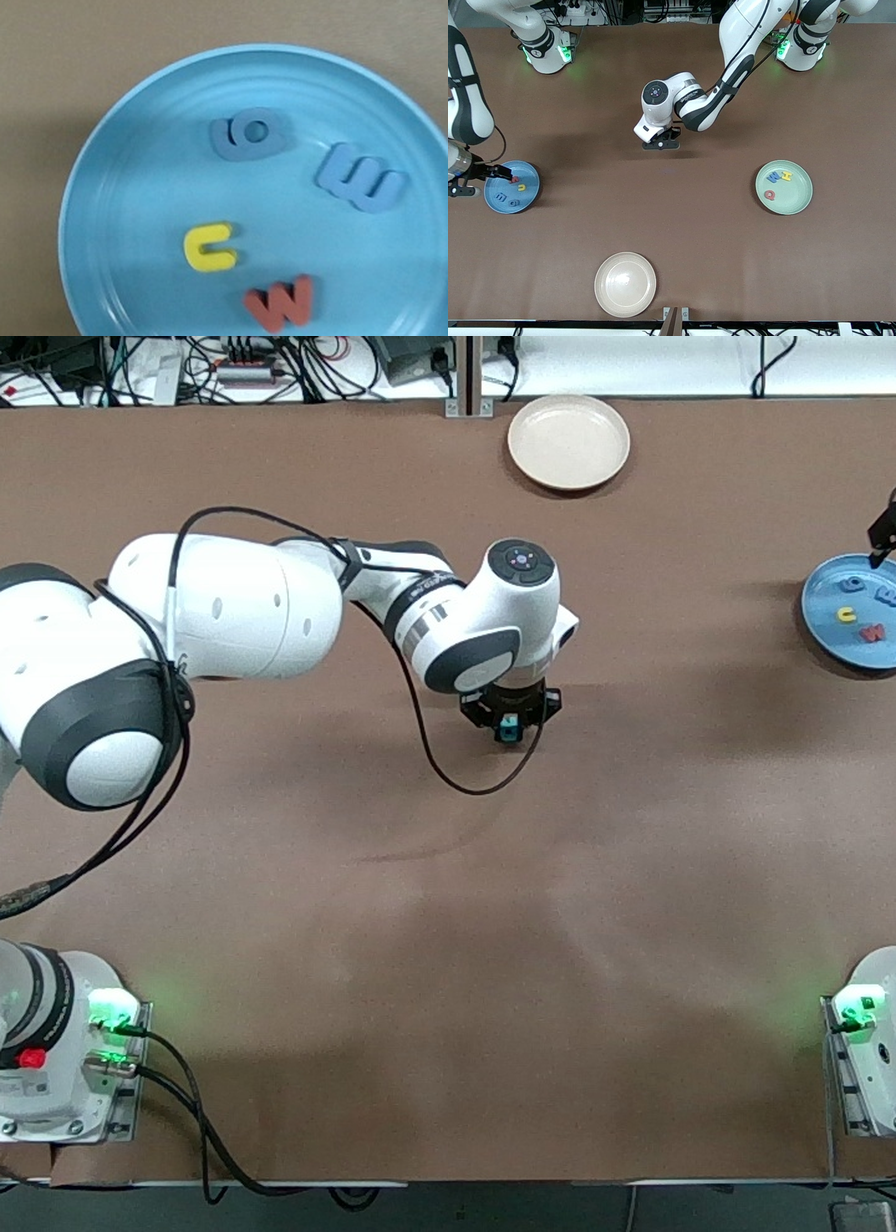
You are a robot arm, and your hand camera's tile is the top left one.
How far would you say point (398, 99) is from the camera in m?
0.228

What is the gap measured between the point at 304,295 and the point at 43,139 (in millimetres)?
152

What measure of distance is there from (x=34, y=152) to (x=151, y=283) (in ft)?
0.293

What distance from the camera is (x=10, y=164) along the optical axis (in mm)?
283

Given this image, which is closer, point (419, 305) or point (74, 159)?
point (419, 305)

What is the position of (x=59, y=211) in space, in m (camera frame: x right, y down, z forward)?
(-0.084, 0.023, 0.283)

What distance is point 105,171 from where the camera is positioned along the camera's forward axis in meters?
0.261

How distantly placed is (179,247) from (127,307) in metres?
0.041

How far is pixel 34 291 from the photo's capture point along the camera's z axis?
29.2 cm

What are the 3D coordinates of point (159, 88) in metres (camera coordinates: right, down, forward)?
(-0.029, -0.036, 0.246)

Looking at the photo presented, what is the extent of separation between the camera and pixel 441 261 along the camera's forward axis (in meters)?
0.248

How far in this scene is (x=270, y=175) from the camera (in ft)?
0.855

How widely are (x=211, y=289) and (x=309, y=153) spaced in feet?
0.277

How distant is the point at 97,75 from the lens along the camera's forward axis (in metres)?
0.270

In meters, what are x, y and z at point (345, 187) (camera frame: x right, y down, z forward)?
(0.058, 0.009, 0.252)

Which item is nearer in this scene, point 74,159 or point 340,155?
point 340,155

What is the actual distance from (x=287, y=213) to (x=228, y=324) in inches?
2.56

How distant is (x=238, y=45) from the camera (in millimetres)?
258

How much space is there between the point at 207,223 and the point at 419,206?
0.336 ft

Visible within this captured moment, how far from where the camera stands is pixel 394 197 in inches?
9.82

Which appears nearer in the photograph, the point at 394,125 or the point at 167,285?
the point at 394,125
